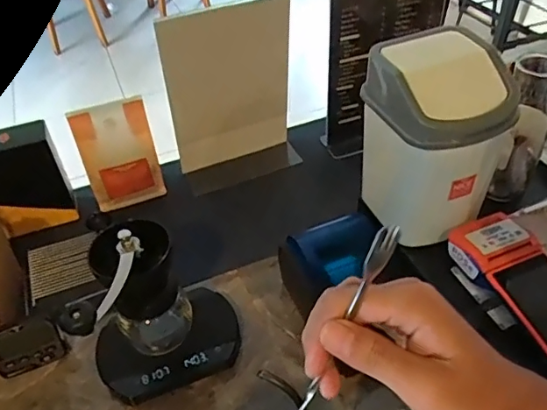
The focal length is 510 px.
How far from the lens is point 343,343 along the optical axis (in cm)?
26.4

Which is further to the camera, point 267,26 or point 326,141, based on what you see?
point 326,141

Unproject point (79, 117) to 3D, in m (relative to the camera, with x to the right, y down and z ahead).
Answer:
(-0.289, -0.130, 0.754)

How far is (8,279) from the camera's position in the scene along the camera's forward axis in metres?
0.666

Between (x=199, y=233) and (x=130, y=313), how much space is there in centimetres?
32.8

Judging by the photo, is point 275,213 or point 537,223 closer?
point 537,223

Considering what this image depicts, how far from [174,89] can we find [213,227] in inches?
9.66

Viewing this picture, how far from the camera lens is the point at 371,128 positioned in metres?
0.632

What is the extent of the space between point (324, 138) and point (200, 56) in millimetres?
295

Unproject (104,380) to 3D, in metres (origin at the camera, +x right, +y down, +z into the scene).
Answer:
(-0.203, 0.212, 0.610)

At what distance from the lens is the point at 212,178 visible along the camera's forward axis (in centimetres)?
92.8

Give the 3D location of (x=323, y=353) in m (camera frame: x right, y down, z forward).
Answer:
(0.027, 0.079, 0.270)

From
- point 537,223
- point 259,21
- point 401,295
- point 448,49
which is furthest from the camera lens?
point 259,21

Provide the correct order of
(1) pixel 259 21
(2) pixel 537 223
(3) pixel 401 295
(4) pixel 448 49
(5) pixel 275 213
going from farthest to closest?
(5) pixel 275 213 → (1) pixel 259 21 → (2) pixel 537 223 → (4) pixel 448 49 → (3) pixel 401 295

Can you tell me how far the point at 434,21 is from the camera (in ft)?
2.786

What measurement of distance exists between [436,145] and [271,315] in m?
0.325

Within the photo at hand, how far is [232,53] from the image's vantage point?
0.792m

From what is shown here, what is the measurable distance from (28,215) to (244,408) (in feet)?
1.539

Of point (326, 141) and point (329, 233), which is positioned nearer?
point (329, 233)

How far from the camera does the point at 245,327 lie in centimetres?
68.5

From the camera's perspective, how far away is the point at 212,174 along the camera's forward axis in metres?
0.926

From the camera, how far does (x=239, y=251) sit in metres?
0.892

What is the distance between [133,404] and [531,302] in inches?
18.78
